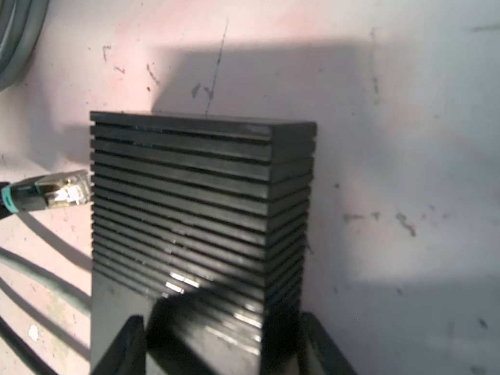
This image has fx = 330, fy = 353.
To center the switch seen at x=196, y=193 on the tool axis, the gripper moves 0.4 centimetres left and 4.1 centimetres up.
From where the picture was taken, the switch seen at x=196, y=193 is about 8.1 centimetres away.
